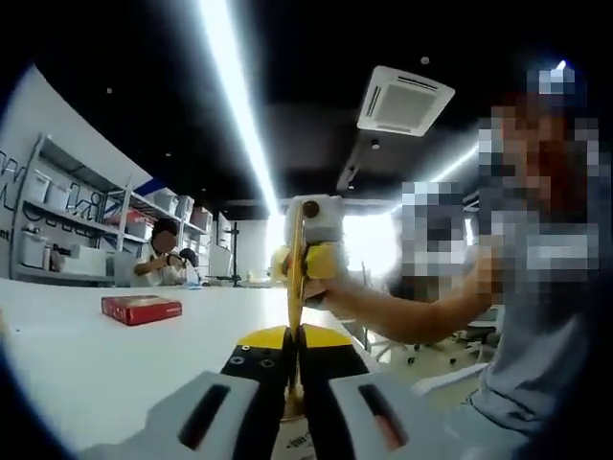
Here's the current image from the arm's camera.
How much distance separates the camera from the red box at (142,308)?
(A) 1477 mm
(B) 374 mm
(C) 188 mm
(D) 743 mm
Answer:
(B) 374 mm
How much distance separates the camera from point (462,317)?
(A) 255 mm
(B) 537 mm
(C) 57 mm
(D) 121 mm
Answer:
(A) 255 mm
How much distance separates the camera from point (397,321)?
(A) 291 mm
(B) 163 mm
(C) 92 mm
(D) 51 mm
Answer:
(A) 291 mm
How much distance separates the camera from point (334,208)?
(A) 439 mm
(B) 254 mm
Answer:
(B) 254 mm
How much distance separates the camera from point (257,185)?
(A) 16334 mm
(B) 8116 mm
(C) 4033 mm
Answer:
(C) 4033 mm
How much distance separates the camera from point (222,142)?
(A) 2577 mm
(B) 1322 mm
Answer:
(A) 2577 mm
